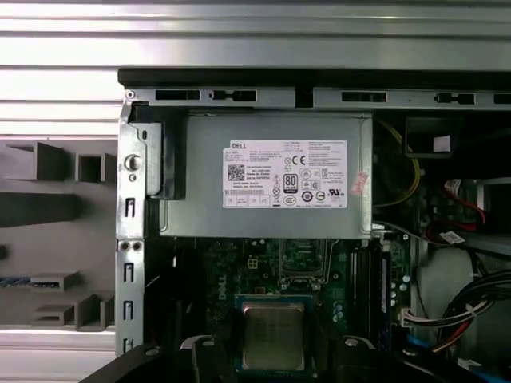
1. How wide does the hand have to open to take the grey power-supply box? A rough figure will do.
8cm, roughly.
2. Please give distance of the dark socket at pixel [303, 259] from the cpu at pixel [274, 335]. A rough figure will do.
Looks like 20cm.
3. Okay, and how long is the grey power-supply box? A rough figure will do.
It's about 12cm long.
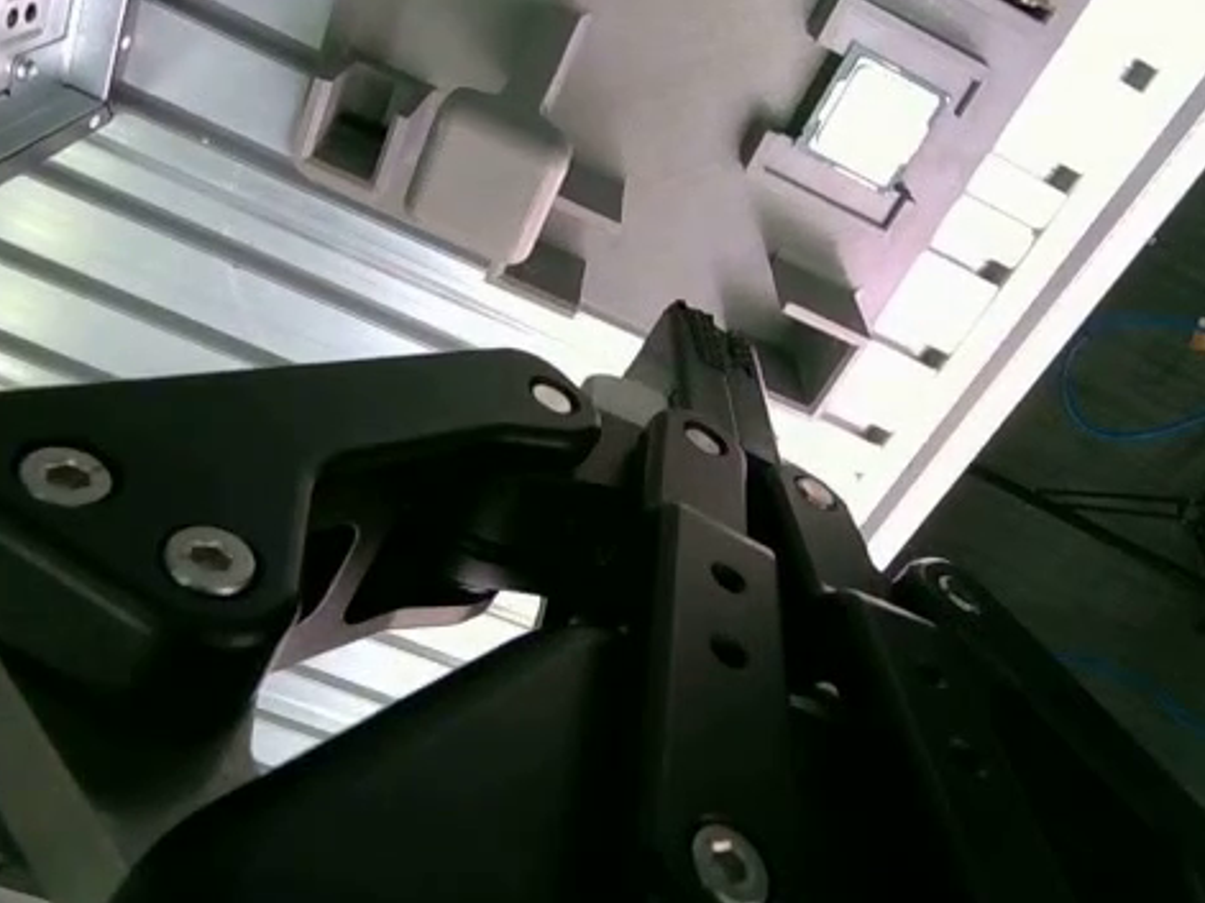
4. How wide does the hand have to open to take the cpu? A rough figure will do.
4cm, roughly.
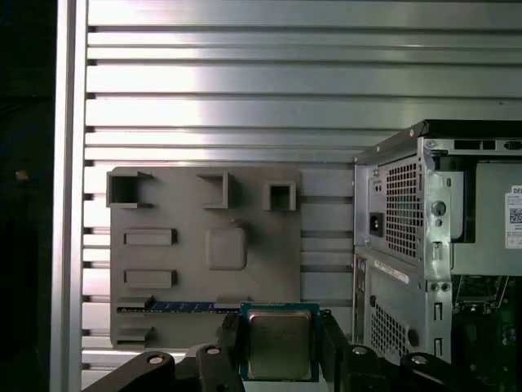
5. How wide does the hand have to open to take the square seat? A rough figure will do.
3cm, roughly.
